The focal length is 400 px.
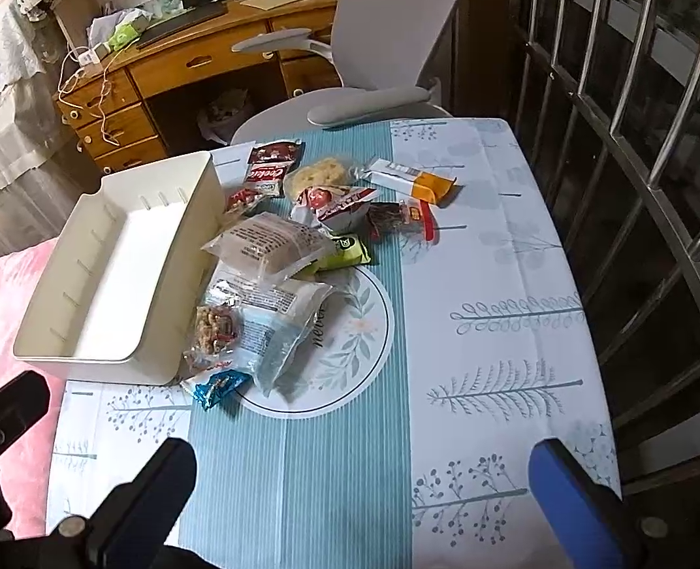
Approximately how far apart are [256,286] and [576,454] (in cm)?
37.1

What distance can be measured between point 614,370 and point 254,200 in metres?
0.61

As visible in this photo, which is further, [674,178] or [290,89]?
[290,89]

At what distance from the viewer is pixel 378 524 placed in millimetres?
308

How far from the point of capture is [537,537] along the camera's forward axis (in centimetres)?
27.6

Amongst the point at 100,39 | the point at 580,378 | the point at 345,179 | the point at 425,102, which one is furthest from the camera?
the point at 100,39

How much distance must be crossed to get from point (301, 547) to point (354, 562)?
5.1 centimetres

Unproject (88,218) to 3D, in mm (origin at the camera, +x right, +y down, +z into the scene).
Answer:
(-425, -118, 546)

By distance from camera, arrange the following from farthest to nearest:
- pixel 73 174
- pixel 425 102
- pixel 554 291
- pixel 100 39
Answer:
pixel 73 174 > pixel 100 39 > pixel 425 102 > pixel 554 291

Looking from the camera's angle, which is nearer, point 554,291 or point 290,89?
point 554,291

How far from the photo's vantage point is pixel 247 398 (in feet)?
1.30

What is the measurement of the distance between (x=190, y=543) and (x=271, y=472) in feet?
0.39

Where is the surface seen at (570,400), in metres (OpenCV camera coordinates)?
(0.221, 0.112, 0.344)

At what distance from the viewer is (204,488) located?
1.130 feet

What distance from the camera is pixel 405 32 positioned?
2.411ft

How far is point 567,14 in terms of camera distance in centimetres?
50.6

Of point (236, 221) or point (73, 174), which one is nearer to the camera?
point (236, 221)

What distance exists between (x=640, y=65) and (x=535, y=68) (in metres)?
0.36

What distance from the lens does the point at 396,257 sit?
471 mm

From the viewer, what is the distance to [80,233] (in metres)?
0.53

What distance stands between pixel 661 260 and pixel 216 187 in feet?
2.02

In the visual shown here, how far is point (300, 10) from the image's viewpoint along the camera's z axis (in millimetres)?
971

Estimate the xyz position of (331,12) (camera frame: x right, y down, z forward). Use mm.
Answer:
(-60, -805, 978)
